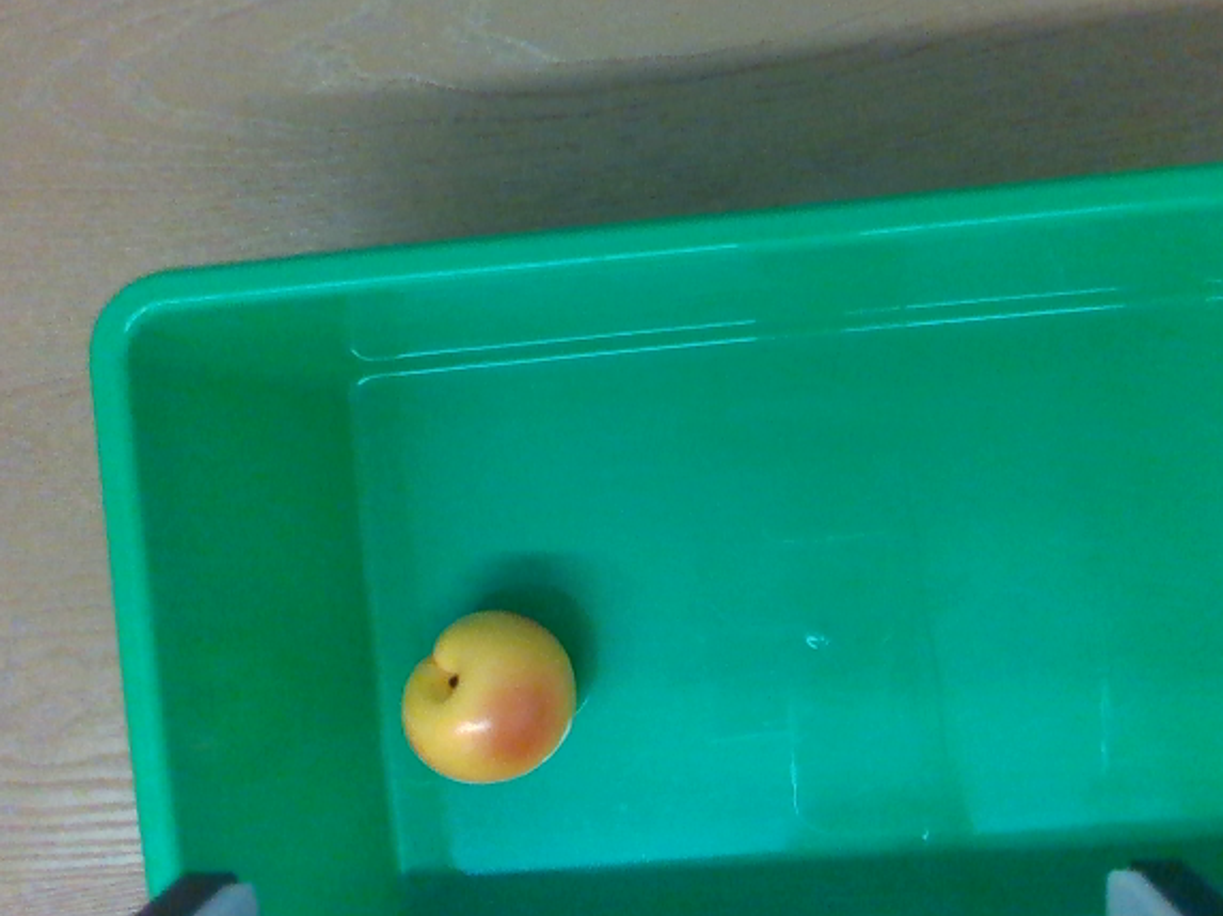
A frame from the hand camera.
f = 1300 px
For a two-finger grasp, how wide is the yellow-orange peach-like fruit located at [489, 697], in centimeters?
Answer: Around 6.1 centimeters across.
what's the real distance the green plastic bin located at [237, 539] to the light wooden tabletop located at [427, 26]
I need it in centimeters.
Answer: ~20.4 centimeters
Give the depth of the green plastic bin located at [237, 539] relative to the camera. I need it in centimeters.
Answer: The depth is 42.6 centimeters.
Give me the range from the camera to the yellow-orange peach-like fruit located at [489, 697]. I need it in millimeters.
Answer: 450 millimeters or so.
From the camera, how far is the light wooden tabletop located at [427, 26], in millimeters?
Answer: About 493 millimeters from the camera.
